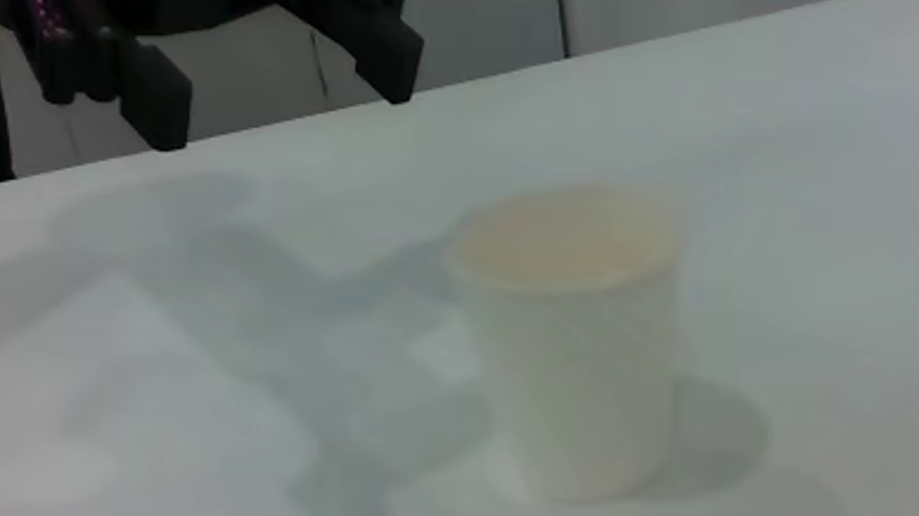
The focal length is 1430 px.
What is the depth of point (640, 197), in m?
0.448
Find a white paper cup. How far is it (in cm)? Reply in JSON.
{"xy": [600, 320], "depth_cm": 40.7}
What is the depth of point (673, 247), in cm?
41.5
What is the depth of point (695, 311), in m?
0.546
